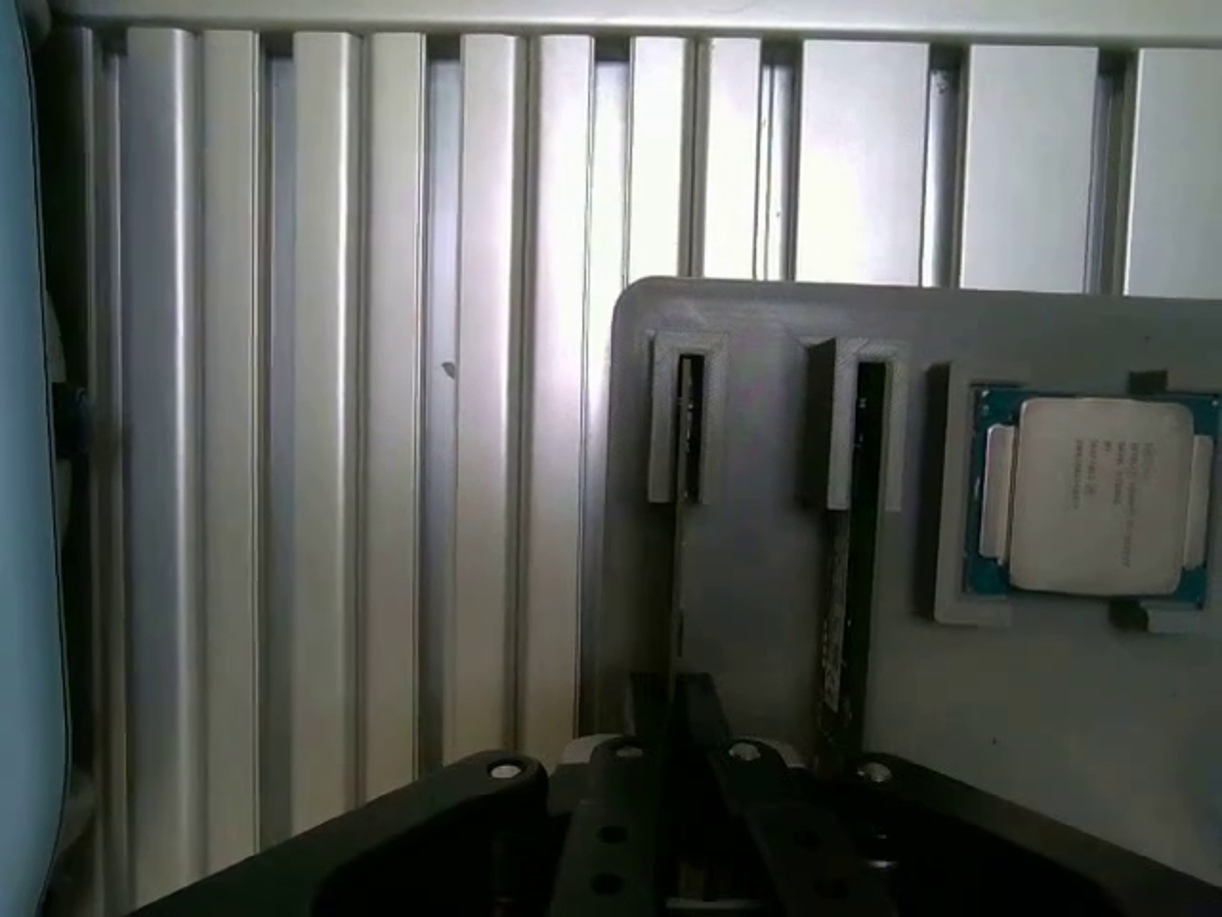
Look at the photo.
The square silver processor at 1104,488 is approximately 3.8 cm in width.
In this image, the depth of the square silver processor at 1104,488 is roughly 16.1 cm.
